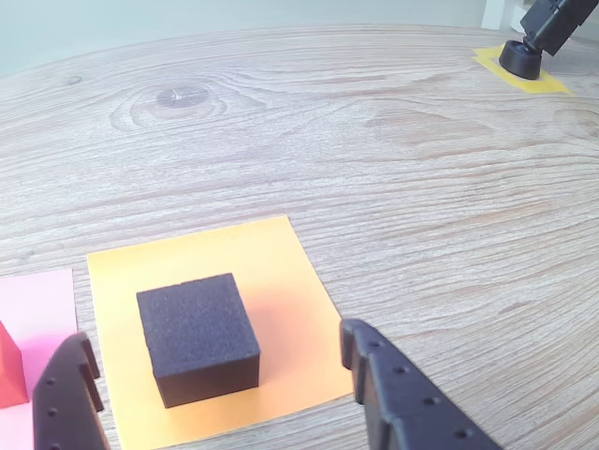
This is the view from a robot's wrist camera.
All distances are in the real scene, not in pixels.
[INFO] line length the spot at (264, 334) to the spot at (115, 259): 0.122 meters
[INFO] distance camera to the spot at (115, 259): 0.285 meters
[INFO] depth to the spot at (264, 334): 0.251 meters
[INFO] depth to the spot at (156, 282): 0.275 meters
